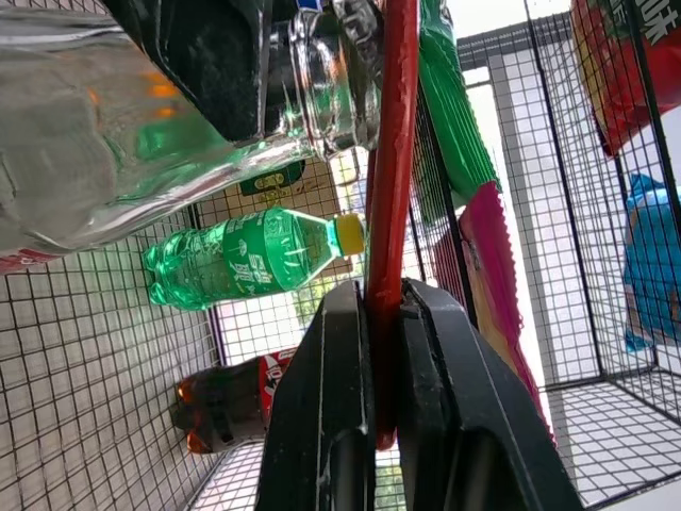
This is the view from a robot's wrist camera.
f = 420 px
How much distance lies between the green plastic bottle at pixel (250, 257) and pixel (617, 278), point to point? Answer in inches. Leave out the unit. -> 12.9
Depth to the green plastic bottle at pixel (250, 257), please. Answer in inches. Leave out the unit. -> 11.1
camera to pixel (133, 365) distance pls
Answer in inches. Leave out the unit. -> 10.7
